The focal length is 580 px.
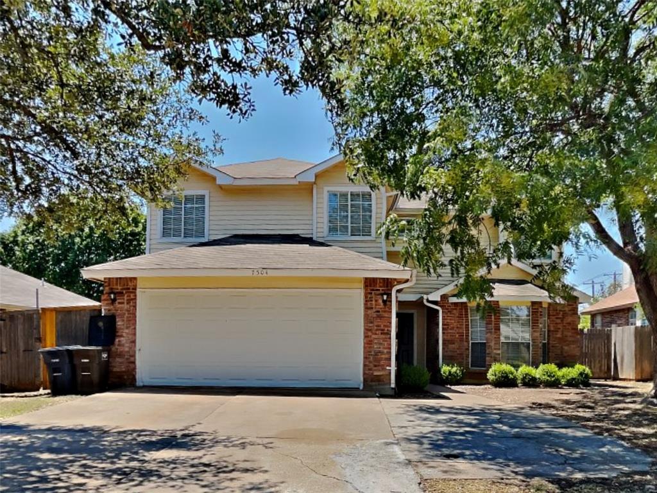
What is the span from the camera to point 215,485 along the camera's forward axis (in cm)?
573

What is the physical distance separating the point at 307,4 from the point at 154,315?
29.3 feet

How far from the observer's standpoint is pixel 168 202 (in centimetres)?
1116

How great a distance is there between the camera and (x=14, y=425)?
336 inches

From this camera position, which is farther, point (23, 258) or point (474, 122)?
point (23, 258)

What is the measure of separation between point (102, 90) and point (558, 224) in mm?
6719

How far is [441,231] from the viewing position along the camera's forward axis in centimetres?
874

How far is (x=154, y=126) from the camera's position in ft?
32.7

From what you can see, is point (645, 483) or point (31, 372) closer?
point (645, 483)

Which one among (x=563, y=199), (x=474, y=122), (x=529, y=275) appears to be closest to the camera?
(x=563, y=199)

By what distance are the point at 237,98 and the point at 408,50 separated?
11.5 ft

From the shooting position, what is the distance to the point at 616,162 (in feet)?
22.9

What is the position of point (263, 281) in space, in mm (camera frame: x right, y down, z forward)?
(-1455, 782, 13016)

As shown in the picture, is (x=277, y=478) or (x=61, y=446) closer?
(x=277, y=478)

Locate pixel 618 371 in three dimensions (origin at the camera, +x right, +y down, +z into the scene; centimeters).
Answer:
(937, 406, 1884)

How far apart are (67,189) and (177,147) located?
6.60 feet

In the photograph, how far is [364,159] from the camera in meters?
9.60

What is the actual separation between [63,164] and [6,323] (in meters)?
5.08

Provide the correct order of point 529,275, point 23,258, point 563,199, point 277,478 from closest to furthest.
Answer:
point 277,478 < point 563,199 < point 529,275 < point 23,258

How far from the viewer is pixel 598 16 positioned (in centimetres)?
802

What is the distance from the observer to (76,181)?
33.0ft

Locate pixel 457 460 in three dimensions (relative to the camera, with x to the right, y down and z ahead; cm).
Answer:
(151, 251, 684)

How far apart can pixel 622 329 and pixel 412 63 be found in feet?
44.7
